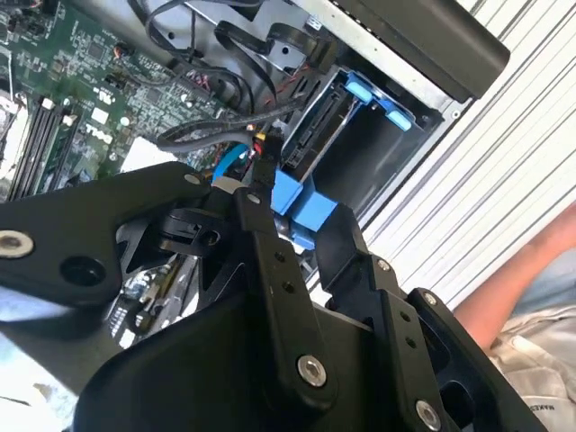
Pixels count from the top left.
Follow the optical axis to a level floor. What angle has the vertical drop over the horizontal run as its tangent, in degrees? 61
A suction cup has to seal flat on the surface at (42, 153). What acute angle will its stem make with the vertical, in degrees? 15
